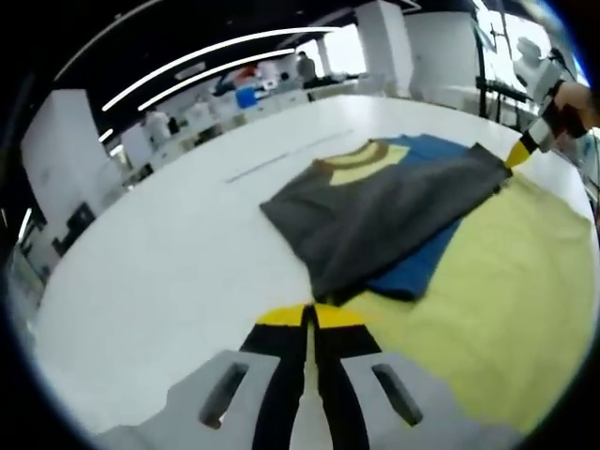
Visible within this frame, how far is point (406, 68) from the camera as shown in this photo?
268.5 centimetres

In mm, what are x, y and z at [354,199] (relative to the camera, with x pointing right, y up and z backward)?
(50, 22, -203)

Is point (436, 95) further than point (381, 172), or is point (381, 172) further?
point (436, 95)

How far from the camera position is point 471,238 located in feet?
0.432

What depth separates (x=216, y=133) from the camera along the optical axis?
3.955 metres

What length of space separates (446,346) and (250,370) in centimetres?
11.1

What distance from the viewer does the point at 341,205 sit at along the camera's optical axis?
7.86 inches

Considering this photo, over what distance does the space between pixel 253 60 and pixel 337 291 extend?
21.690ft

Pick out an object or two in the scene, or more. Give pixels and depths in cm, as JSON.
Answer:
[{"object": "white worktop", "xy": [169, 272], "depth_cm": 18.8}, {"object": "garment", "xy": [394, 216], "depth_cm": 17.0}]

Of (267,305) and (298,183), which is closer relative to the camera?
(267,305)

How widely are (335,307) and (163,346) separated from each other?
15.8 cm

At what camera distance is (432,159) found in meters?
0.234

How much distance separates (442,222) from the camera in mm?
149

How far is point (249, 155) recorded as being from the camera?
0.422 meters

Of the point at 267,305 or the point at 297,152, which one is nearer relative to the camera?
the point at 267,305

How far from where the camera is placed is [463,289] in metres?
0.104

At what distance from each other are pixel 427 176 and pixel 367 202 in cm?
9.1

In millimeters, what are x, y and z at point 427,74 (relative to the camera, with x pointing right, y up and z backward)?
(2459, 2974, -2658)
